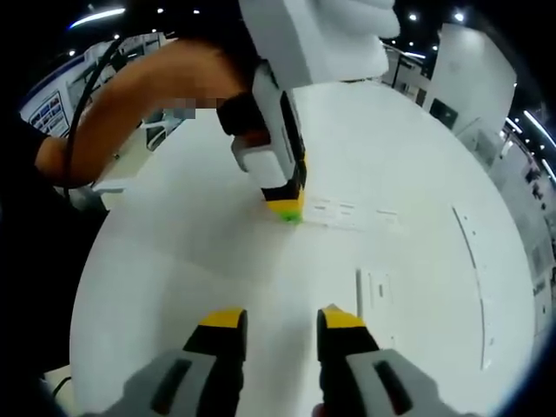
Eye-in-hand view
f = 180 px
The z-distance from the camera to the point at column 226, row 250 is 0.167 meters.
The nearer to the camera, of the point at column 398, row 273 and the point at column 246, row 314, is the point at column 246, row 314.
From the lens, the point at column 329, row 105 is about 0.430 meters away.
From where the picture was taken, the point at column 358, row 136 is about 0.322 meters away.
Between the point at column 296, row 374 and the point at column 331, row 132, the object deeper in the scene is the point at column 331, row 132.
